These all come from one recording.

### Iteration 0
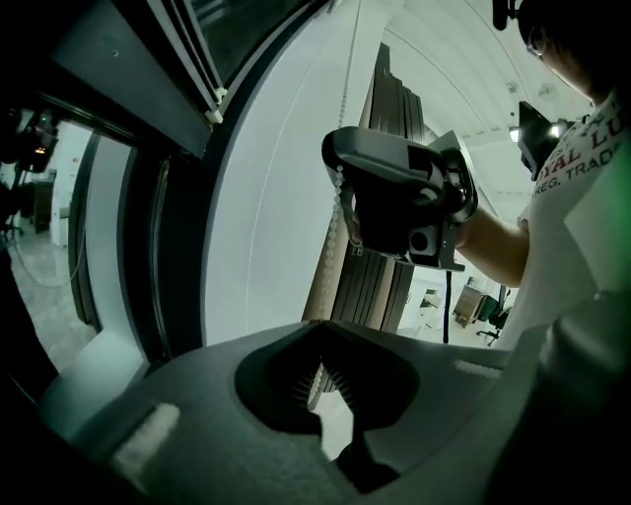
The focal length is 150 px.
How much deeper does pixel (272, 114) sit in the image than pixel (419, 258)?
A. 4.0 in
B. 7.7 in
A.

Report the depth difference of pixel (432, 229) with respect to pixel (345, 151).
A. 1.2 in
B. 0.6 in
A.

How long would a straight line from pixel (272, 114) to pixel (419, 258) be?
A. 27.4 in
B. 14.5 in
B.


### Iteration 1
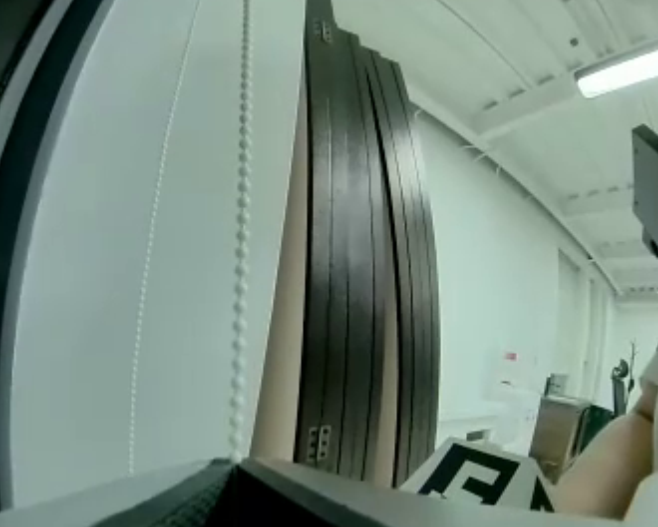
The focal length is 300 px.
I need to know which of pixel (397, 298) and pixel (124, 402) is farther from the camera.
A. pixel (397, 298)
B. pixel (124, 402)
A.


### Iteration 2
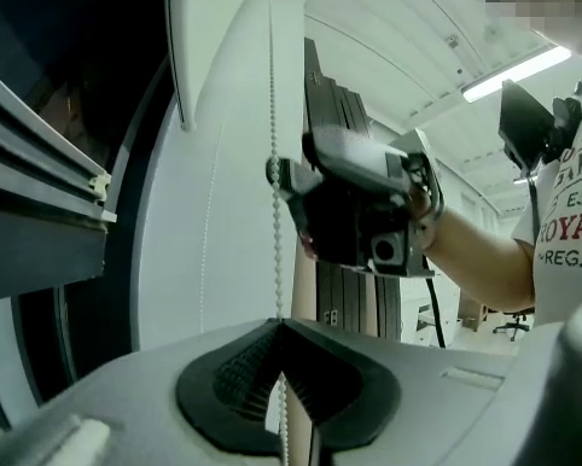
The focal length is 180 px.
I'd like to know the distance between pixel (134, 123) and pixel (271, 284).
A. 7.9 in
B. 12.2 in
B.

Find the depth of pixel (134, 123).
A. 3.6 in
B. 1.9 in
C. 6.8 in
C.

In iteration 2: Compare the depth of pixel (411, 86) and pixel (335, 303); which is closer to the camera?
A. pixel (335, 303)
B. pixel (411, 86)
A.

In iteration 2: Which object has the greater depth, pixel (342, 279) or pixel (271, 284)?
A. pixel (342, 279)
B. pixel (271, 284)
A.

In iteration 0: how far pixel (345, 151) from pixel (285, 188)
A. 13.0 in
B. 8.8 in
B.

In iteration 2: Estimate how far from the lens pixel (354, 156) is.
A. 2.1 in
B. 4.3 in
B.

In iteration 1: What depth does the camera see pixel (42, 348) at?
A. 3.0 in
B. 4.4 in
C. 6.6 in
C.

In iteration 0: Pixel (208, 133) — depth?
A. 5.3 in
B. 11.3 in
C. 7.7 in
C.

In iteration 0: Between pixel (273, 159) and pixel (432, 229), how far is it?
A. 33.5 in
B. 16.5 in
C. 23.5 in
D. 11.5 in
D.

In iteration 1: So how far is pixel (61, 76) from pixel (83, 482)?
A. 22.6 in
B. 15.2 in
B.

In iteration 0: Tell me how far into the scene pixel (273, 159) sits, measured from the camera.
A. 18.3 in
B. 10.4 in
B.

